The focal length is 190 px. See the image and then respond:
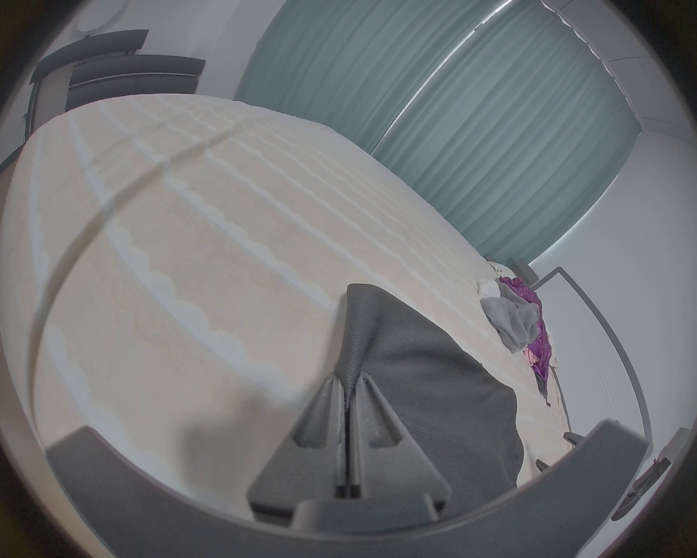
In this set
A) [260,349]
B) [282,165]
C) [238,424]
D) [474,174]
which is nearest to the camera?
[238,424]

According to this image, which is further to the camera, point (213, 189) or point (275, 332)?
point (213, 189)

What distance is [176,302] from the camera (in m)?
0.088

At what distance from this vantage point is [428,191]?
134.0 centimetres

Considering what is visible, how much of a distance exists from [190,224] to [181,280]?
0.185 ft

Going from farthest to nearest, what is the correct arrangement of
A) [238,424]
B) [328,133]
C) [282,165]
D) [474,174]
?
[474,174]
[328,133]
[282,165]
[238,424]

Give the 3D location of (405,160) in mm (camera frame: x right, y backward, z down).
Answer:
(443, -1263, -908)

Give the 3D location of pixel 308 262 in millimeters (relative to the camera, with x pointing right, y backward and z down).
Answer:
(-36, -172, -15)

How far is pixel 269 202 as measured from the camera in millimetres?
194

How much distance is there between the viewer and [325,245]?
0.202 meters

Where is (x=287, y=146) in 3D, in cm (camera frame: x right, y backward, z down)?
(-12.8, -34.2, -28.3)

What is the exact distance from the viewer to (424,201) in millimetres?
1014

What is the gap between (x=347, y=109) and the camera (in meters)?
1.156

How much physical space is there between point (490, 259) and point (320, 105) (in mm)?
1984

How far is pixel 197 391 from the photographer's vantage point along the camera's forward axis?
0.230ft

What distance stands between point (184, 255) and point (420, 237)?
45.0 centimetres

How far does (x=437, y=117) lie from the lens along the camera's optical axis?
101.5 centimetres

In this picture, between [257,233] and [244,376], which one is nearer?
[244,376]

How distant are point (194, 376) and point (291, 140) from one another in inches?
19.87

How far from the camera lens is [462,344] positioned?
0.241 m

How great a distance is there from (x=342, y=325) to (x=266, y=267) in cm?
7.6

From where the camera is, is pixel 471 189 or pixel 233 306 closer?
pixel 233 306

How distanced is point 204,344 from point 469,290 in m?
0.506
